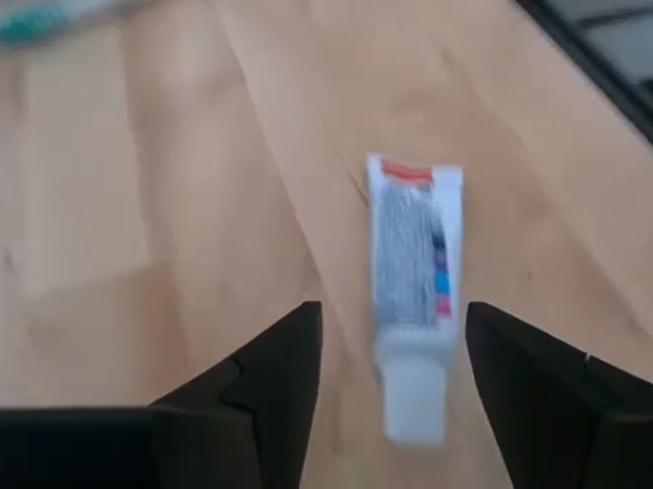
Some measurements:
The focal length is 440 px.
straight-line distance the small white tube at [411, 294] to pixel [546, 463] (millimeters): 70
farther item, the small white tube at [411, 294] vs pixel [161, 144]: pixel [161, 144]
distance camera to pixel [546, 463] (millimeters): 68
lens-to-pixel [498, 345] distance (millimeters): 84
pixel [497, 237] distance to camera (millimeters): 154
